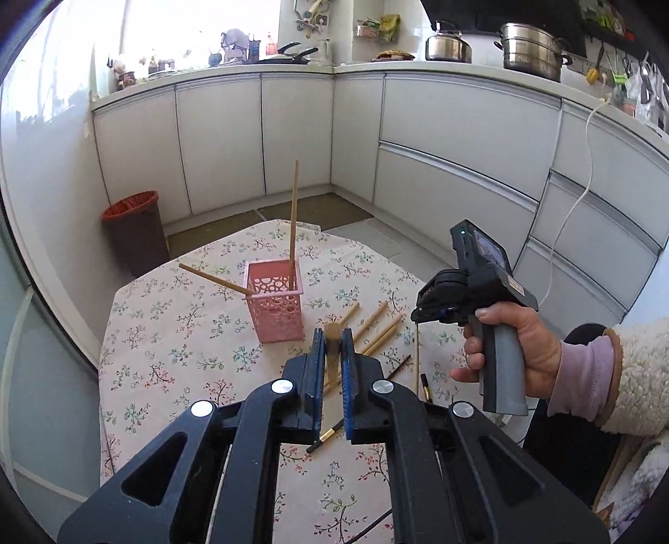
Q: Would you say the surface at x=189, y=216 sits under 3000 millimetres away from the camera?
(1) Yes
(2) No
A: 1
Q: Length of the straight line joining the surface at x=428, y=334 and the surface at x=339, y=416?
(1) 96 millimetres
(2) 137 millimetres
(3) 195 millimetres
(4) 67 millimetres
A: 3
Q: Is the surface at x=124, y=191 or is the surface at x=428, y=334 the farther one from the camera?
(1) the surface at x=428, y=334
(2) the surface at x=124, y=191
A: 2
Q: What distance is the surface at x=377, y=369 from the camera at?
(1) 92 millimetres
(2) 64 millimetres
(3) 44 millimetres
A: 1
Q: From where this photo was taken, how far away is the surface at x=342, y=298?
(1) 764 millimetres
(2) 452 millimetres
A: 2
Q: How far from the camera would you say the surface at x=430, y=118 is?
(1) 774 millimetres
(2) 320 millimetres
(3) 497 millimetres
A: 1
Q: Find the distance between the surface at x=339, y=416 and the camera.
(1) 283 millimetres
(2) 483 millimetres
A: 1
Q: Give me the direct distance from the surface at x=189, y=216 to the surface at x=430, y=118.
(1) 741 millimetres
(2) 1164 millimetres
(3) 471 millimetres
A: 2
